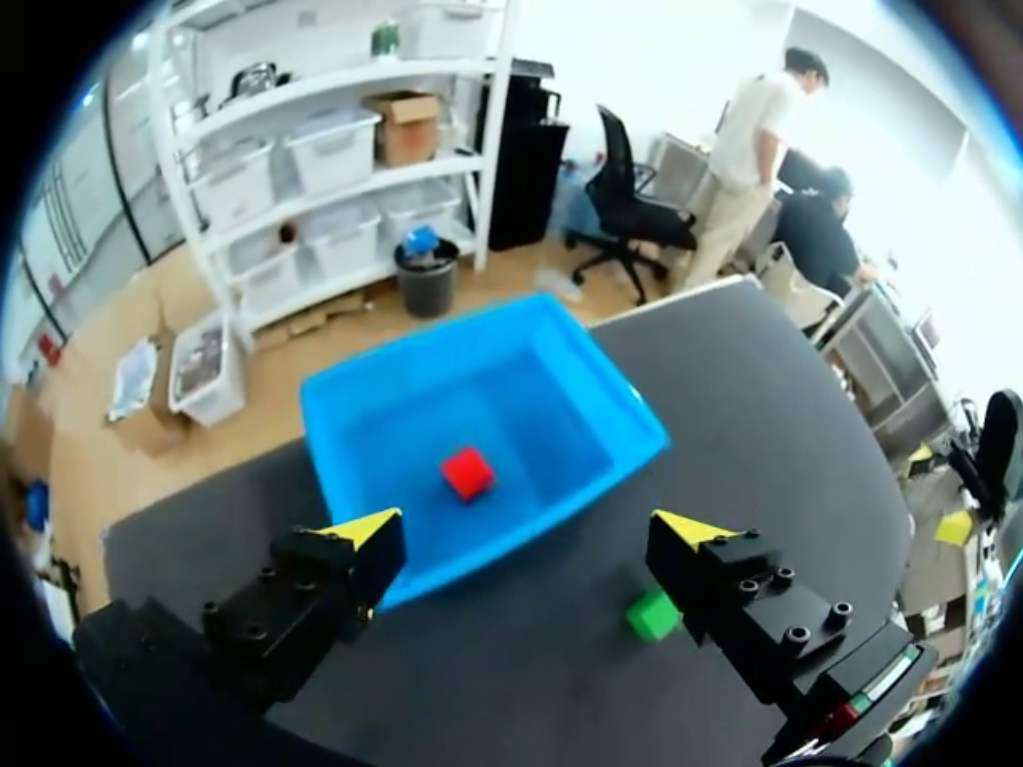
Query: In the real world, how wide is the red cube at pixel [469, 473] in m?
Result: I'd say 0.033 m.
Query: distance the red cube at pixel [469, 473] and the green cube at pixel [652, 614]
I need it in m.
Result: Around 0.177 m, point to point.
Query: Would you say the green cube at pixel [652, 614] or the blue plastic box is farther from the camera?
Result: The blue plastic box lies farther out.
